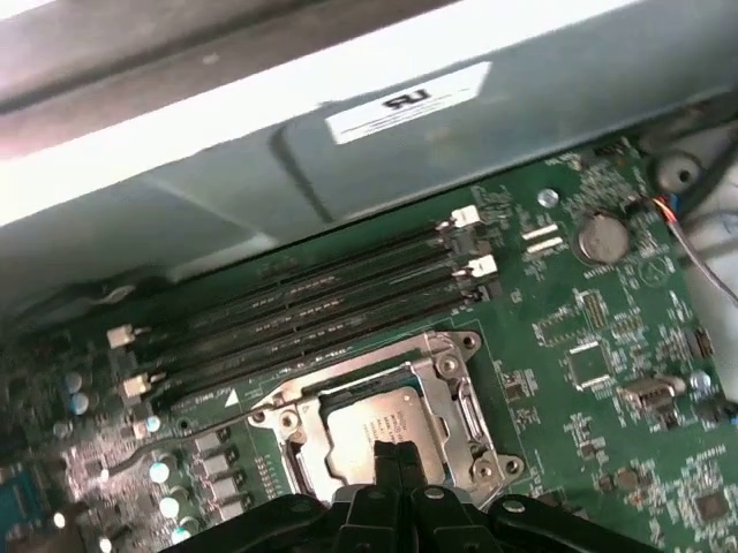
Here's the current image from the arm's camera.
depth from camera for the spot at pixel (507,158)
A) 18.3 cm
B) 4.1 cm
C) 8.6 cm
A) 18.3 cm
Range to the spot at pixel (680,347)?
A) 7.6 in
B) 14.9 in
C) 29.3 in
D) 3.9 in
A) 7.6 in
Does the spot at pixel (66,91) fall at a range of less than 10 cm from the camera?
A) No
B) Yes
B) Yes
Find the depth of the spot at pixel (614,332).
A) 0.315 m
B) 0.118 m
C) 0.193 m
C) 0.193 m
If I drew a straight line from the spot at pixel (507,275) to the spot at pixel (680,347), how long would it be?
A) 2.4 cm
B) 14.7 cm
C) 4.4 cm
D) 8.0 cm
D) 8.0 cm
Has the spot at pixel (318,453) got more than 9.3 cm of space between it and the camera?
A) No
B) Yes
B) Yes
